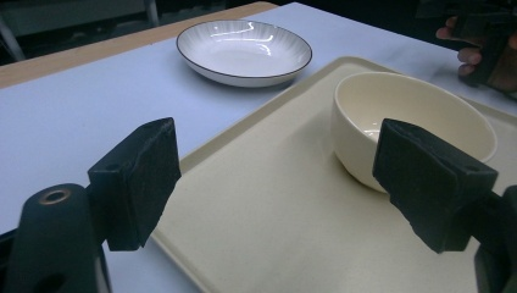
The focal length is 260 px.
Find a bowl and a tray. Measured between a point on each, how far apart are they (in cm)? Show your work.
Bowl: pixel (244, 53), depth: about 39.7 cm
Tray: pixel (273, 226), depth: about 19.2 cm
Offset in the image plane: about 20.1 cm
Depth offset = 39.7 - 19.2 = 20.5 cm
Total distance = sqrt(offset in the image plane^2 + depth offset^2) = sqrt(20.1^2 + 20.5^2) = 28.7 cm
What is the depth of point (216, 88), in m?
0.327
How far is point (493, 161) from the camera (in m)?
0.269
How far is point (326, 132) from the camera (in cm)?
27.9
